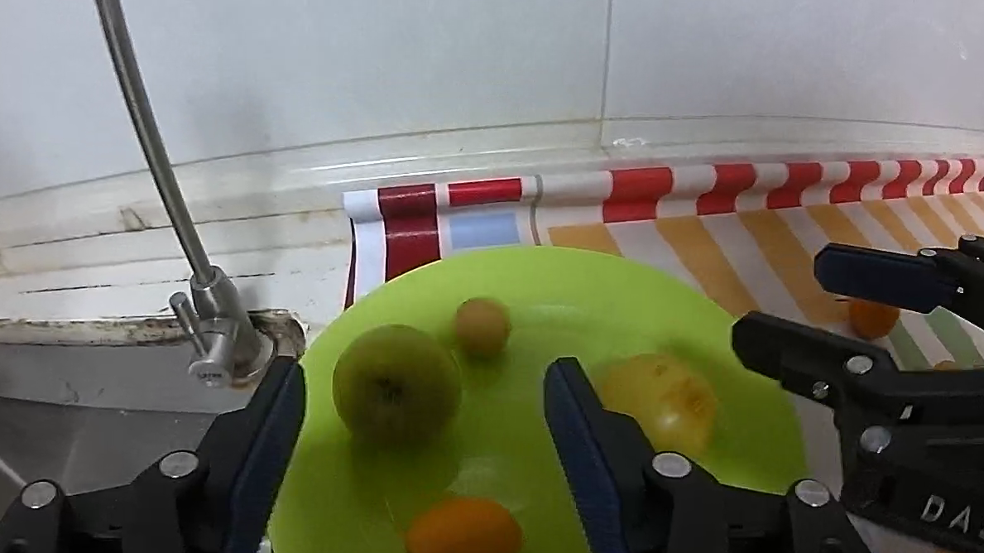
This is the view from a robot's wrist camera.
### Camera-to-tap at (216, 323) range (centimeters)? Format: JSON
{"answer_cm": 23.3}

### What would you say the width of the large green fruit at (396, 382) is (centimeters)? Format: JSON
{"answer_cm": 4.9}

